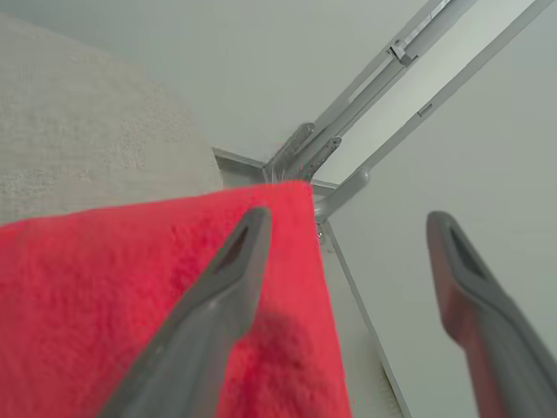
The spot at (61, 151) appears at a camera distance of 11.7 inches.
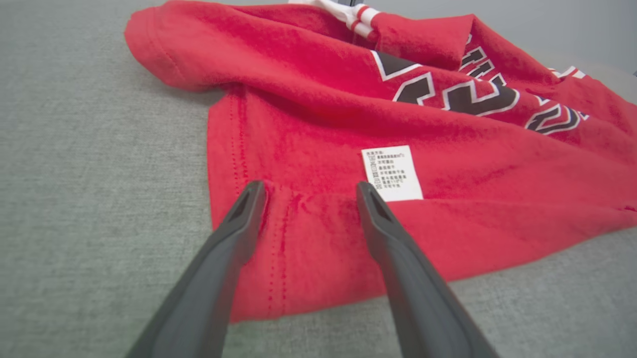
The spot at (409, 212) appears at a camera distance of 4.6 inches.
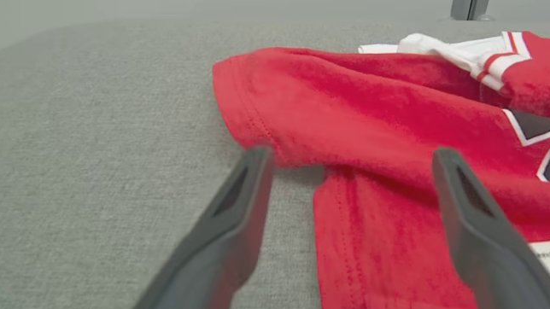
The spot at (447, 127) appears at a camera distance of 8.3 inches.
